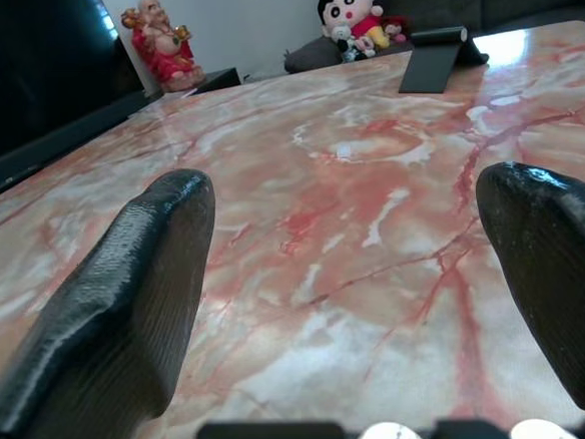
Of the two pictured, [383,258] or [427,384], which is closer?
[427,384]

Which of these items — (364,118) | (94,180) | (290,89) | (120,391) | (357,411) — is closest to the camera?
(120,391)

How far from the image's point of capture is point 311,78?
75.1cm

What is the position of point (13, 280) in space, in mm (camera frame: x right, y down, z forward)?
(-272, 59, 401)

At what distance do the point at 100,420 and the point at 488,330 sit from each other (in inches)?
7.43

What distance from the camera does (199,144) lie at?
59.8 cm

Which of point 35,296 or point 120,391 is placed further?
point 35,296

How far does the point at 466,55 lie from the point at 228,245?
1.378 ft

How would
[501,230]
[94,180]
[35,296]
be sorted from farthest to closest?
[94,180] > [35,296] > [501,230]

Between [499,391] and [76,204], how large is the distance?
52.5 cm

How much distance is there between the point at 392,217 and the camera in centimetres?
30.2

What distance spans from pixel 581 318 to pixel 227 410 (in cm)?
17.8

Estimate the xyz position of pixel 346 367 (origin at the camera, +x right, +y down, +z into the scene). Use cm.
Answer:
(2.7, 7.5, 20.6)

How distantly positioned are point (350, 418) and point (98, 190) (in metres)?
0.491

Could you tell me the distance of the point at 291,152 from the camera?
466 mm

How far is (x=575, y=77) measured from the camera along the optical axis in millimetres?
425

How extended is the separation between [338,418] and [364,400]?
14mm

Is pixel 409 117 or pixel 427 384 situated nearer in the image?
pixel 427 384

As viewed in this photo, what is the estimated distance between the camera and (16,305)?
357 mm

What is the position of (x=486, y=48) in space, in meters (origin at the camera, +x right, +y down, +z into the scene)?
(0.292, -0.259, 0.602)

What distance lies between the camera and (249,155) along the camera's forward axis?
497mm

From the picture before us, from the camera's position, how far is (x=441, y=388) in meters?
0.182

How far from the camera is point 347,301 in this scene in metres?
0.244
